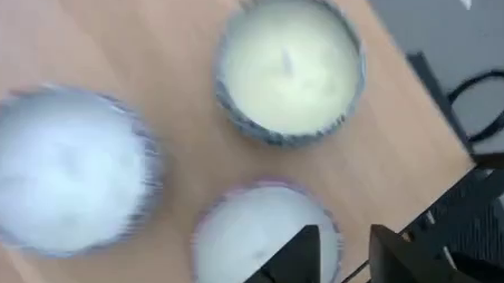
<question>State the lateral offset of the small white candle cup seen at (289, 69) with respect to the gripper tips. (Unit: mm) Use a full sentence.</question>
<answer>For the fingers to line up with the small white candle cup seen at (289, 69), the hand should shift 17 mm to the left.</answer>
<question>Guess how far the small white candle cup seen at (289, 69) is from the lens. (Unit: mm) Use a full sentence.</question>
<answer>Seen from the camera, the small white candle cup seen at (289, 69) lies at a depth of 136 mm.</answer>
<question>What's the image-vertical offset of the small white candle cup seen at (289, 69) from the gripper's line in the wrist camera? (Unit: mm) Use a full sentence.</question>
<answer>To bring the jaws onto the small white candle cup seen at (289, 69) vertically in the wrist view, the gripper should travel 46 mm up.</answer>
